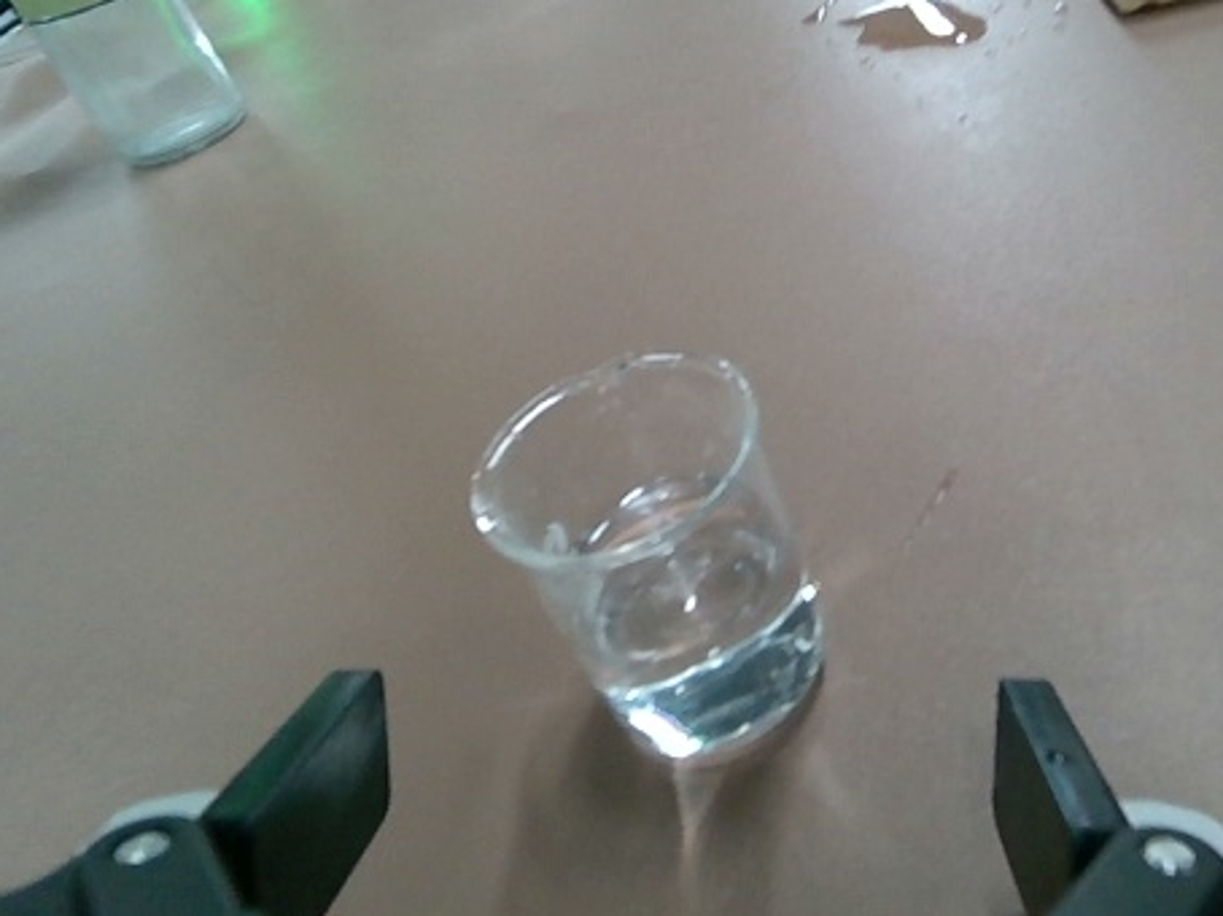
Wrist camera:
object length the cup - 0.074 metres
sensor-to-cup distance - 0.159 metres
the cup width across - 0.042 metres
